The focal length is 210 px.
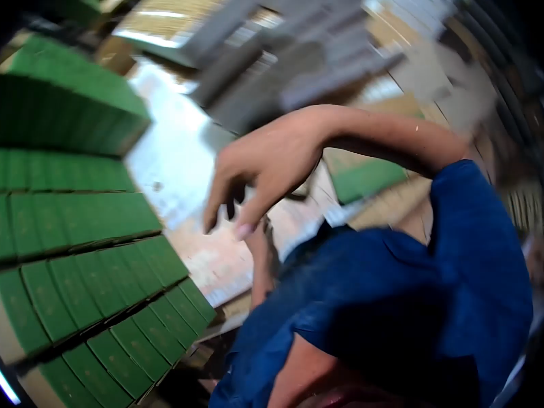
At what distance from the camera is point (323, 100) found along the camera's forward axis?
64.5cm

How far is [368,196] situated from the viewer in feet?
2.205

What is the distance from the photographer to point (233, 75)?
0.333 metres

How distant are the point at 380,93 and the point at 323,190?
0.435 m

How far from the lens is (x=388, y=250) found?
0.206m

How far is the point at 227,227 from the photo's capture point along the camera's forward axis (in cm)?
72.7

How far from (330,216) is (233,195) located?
0.536 metres

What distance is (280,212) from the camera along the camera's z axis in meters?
0.702

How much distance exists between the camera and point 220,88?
344 mm

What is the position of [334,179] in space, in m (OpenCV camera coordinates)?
(0.196, -0.077, 0.636)

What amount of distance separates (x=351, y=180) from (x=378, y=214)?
18.6cm

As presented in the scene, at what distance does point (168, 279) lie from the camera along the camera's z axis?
62.4 cm

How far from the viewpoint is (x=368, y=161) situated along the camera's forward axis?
63.4cm

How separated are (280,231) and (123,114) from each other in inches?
30.85

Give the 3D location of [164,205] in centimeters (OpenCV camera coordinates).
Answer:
(-43.2, 0.8, 76.2)

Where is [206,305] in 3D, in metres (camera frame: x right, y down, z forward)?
(-0.255, 0.403, 0.724)

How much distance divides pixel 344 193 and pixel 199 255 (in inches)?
22.55
